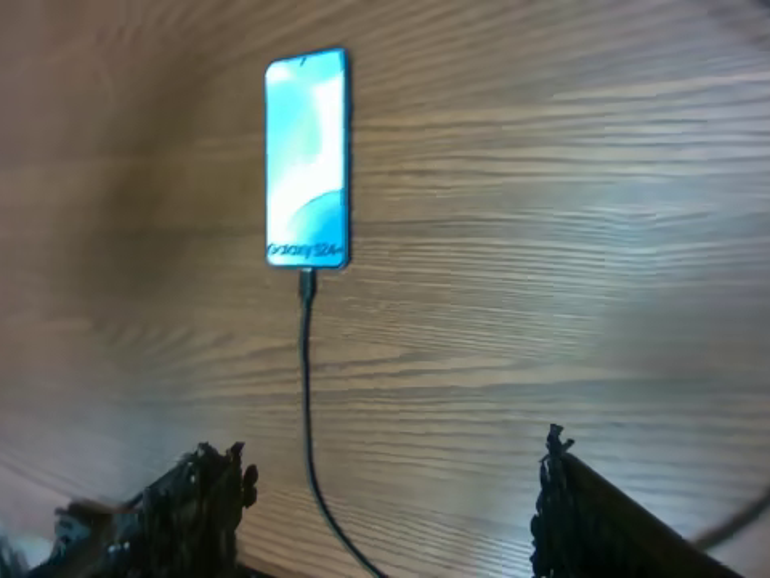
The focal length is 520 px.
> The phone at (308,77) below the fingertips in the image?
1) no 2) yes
1)
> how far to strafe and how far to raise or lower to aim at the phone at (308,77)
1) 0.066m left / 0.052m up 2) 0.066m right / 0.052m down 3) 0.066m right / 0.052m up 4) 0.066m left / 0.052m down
1)
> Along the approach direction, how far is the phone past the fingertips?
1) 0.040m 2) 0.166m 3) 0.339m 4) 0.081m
3)
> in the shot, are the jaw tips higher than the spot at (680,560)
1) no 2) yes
2)
